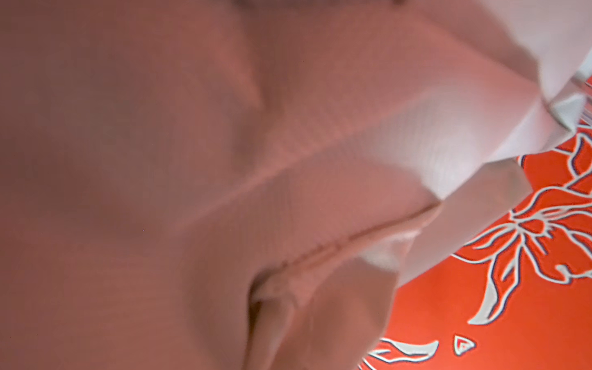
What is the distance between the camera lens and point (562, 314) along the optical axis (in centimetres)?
52.4

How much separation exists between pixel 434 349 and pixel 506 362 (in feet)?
0.40

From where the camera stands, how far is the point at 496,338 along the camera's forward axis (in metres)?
0.56

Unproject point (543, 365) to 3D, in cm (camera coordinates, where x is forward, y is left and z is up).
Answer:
(52.5, -44.9, -31.0)

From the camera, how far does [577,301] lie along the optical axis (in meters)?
0.52

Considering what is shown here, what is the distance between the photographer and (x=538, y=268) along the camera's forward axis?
54.6 centimetres

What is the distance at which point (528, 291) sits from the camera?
0.55 metres

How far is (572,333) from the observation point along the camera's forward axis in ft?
1.69

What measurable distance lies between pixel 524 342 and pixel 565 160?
329mm

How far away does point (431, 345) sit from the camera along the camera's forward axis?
1.983 ft

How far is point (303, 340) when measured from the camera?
7.9 cm

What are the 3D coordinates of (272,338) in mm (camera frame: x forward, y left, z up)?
(75, 7, -40)

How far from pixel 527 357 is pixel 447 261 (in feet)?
0.65

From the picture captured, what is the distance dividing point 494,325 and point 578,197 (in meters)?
0.27

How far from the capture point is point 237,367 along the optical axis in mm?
77

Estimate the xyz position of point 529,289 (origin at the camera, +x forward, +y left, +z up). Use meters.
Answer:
(0.549, -0.440, -0.188)
